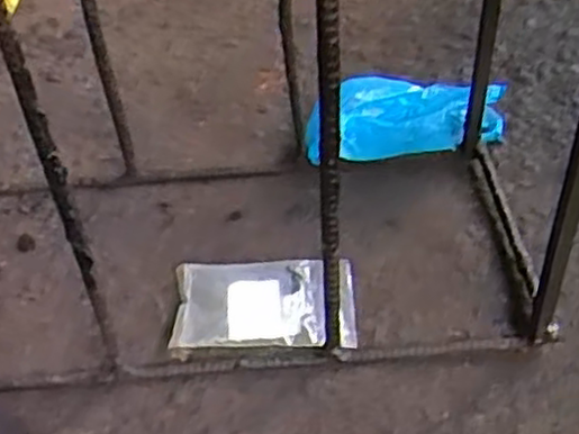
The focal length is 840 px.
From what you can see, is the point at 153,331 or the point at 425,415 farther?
the point at 153,331

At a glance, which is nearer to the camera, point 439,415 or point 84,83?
point 439,415

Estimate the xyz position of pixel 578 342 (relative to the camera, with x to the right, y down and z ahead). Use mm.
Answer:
(241, 105, 687)

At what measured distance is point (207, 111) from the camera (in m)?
0.94

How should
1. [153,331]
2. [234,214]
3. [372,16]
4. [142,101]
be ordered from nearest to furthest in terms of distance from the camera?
[153,331], [234,214], [142,101], [372,16]

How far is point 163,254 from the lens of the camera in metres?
0.79

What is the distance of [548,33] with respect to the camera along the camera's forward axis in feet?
3.49

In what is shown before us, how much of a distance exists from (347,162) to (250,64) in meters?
0.25

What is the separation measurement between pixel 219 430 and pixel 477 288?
0.26 m

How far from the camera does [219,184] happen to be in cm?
85.1

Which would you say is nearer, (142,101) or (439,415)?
(439,415)

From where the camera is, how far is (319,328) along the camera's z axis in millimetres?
702

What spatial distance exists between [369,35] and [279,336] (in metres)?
0.49

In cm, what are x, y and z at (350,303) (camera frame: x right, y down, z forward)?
(5.4, 7.6, 73.6)

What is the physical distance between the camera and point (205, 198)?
83.7 centimetres

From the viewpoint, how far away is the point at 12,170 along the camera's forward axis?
0.87 m

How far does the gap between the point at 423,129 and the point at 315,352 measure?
0.26m

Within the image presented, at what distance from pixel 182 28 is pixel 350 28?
21.5 cm

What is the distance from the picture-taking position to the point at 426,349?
68.5cm

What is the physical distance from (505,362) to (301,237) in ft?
0.71

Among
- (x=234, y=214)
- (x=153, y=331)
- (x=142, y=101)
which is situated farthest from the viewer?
(x=142, y=101)

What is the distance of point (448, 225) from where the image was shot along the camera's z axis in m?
0.79

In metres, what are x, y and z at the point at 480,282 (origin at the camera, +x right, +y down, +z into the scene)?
(0.170, 0.059, 0.739)
